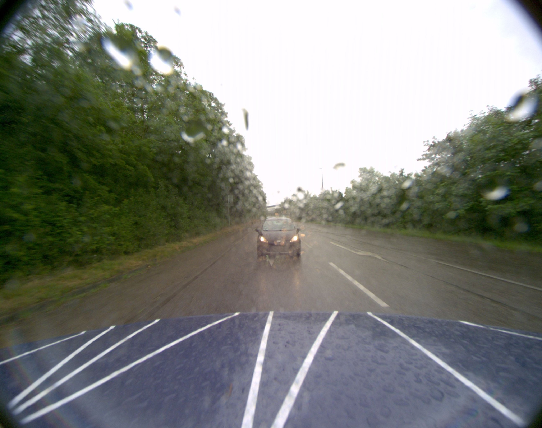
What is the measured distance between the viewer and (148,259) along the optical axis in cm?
741

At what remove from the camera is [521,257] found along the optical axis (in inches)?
271

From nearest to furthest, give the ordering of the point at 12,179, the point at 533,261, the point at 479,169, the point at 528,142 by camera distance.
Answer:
the point at 12,179 → the point at 533,261 → the point at 528,142 → the point at 479,169

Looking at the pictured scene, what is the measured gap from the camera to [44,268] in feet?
15.8

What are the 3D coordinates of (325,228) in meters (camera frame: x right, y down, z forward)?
(5.92, 1.43, 21.14)

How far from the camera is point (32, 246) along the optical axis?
426 cm

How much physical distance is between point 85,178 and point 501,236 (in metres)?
19.1

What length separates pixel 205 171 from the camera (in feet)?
51.2

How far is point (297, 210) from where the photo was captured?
6369cm

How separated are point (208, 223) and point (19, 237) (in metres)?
11.3

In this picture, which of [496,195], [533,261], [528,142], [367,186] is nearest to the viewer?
[533,261]

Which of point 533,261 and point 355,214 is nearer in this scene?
point 533,261

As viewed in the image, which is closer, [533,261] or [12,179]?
[12,179]

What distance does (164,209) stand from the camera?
9.67m

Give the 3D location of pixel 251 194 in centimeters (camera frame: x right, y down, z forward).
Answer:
(-431, -462, 3992)

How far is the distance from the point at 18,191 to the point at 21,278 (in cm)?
190

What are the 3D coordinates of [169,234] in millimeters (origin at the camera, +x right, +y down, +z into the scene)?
(-5284, 946, 9752)

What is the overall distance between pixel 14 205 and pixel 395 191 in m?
23.7

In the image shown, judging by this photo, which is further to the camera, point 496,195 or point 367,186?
point 367,186

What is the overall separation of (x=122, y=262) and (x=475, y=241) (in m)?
16.1

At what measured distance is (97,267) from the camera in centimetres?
581

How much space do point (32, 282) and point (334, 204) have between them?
3409 centimetres

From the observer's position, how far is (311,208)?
45936 mm
